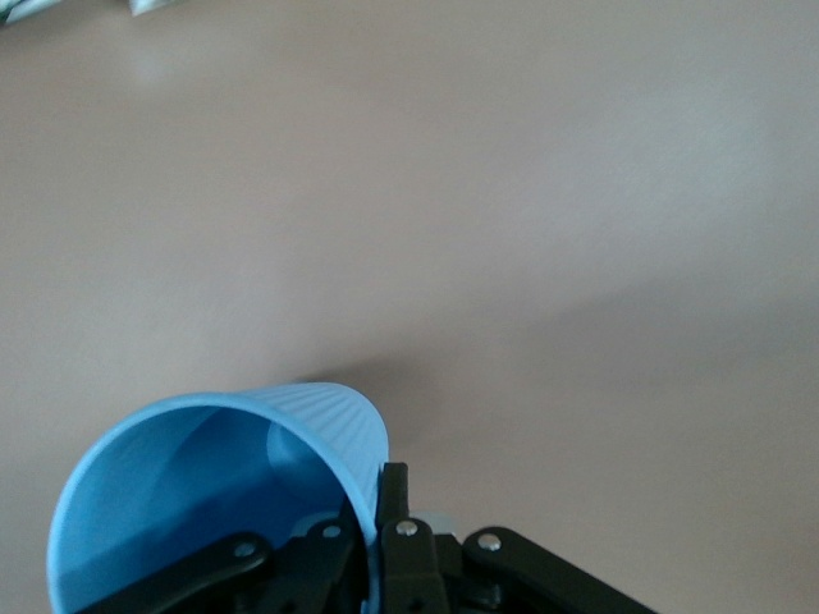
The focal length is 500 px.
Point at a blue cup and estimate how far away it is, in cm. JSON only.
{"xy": [195, 470], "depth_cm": 17.2}
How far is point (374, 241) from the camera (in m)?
0.441
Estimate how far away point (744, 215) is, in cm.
39.5
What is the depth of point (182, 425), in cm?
16.0
